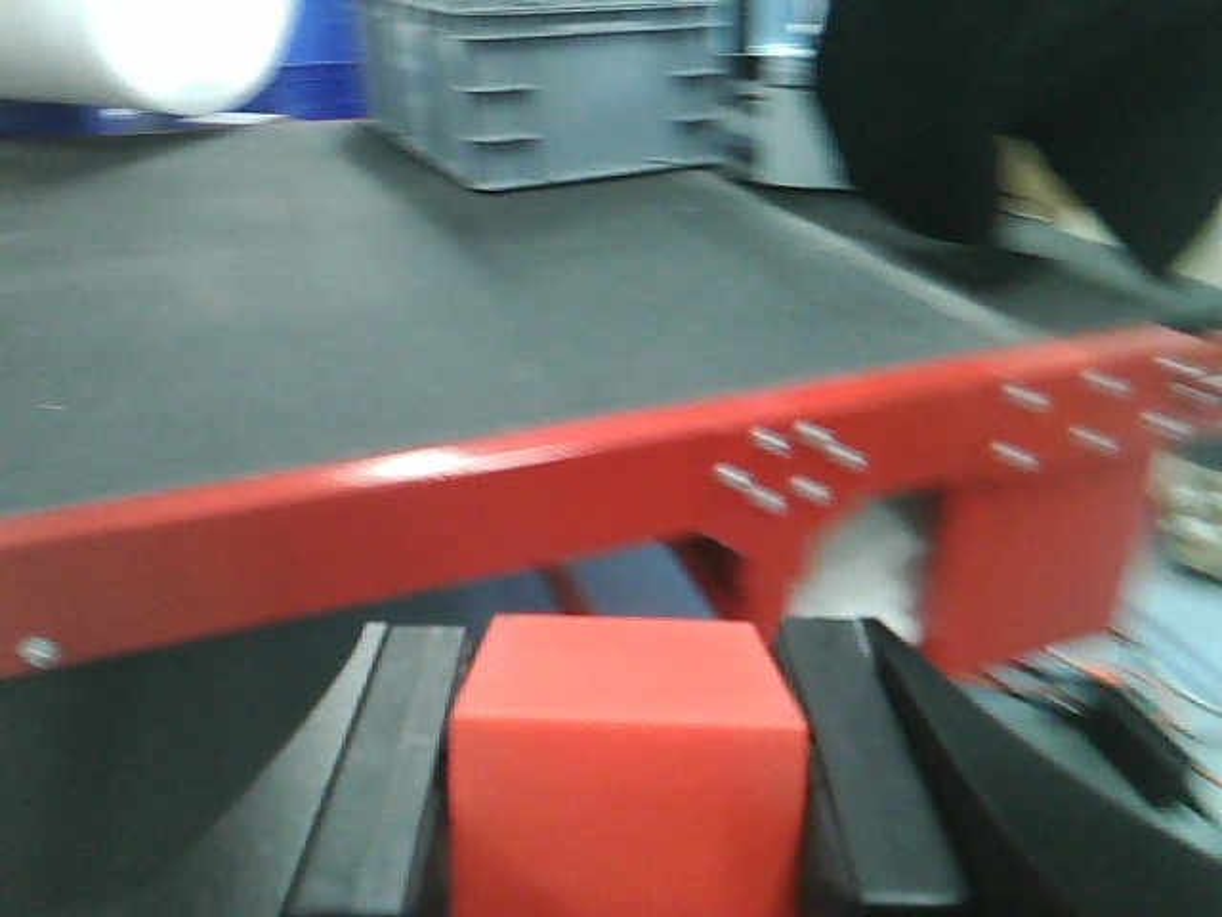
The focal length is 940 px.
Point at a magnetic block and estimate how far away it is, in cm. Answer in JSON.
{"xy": [631, 753], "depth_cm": 8.9}
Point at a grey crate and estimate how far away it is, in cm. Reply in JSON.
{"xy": [516, 96], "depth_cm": 135.2}
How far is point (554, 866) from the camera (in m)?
0.091
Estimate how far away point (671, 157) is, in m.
1.512
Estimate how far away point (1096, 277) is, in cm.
110.4
